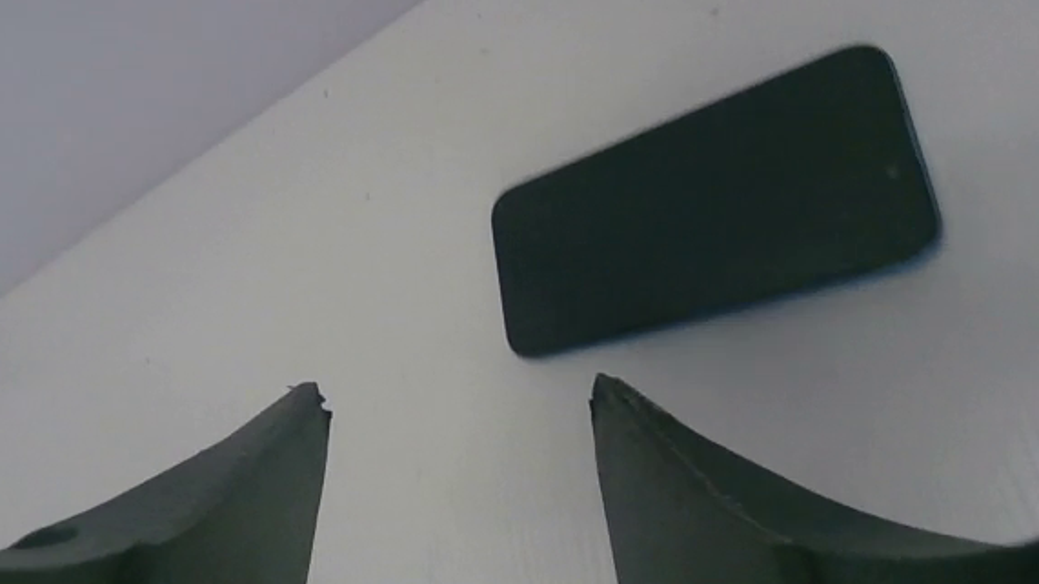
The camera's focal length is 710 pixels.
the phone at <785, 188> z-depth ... 0.222 m
